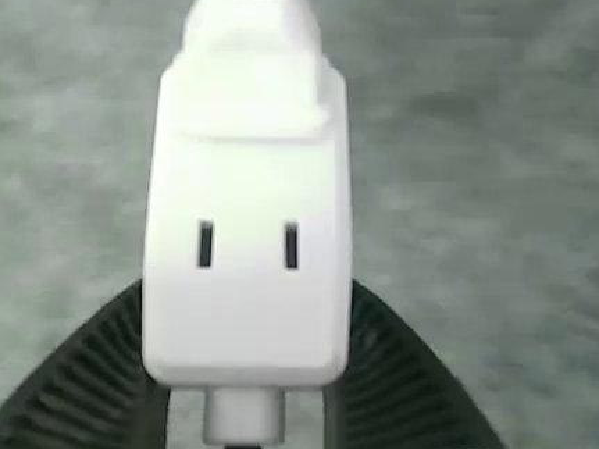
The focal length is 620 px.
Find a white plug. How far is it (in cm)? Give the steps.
Pixel: (248, 223)
Opposite edges: (154, 145), (348, 145)
Apparent size = 348 − 154 = 194 px
Physical size ≈ 3.1 cm
Distance from the camera = focal length × physical size / apparent size = 620 × 3.1 / 194 = 9.9 cm
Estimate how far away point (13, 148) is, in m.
0.197
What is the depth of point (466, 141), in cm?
18.8
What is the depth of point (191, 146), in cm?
9.8
